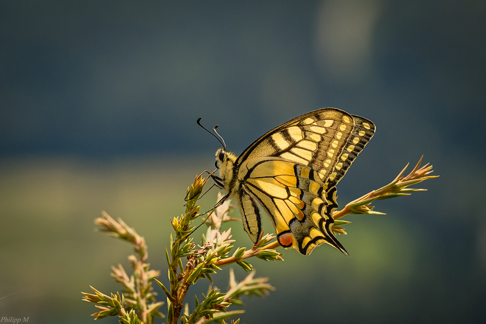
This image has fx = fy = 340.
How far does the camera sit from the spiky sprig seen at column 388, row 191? Approx. 10.0 cm.
